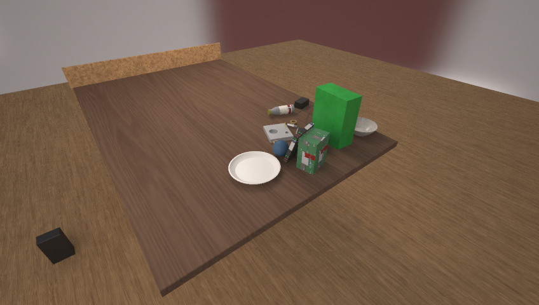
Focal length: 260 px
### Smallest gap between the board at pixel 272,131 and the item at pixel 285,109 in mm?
98

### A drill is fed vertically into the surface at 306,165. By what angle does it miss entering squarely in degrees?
90

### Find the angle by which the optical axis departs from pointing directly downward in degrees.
54

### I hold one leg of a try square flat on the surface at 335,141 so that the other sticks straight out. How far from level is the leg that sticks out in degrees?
0

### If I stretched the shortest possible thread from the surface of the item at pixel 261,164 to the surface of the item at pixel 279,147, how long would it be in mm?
14

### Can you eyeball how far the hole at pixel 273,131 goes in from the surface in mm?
14

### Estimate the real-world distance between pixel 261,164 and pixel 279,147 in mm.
97

